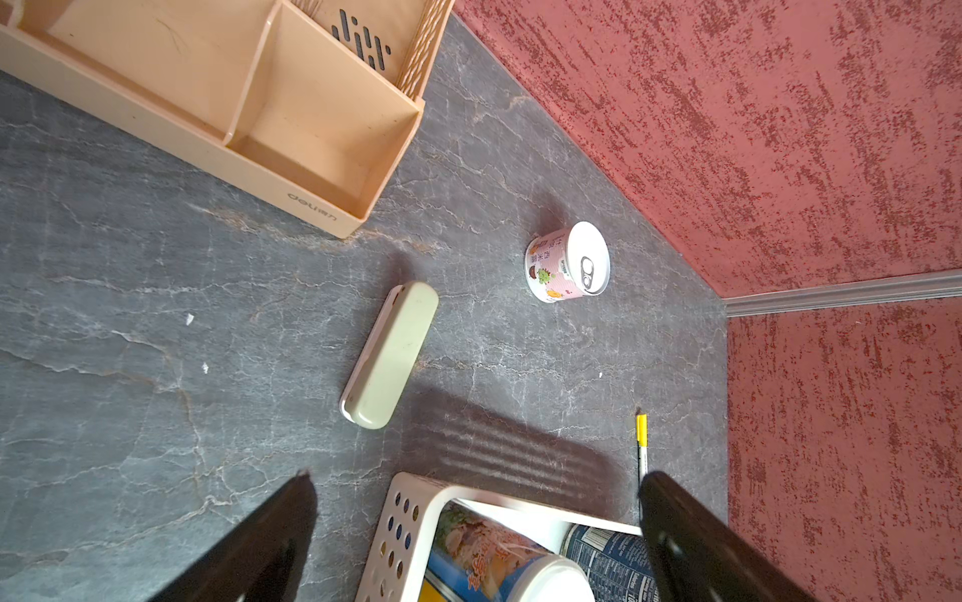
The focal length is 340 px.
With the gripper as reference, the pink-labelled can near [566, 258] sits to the right.
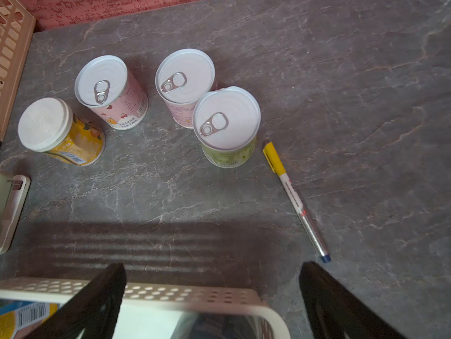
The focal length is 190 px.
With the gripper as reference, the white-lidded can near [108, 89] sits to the left.
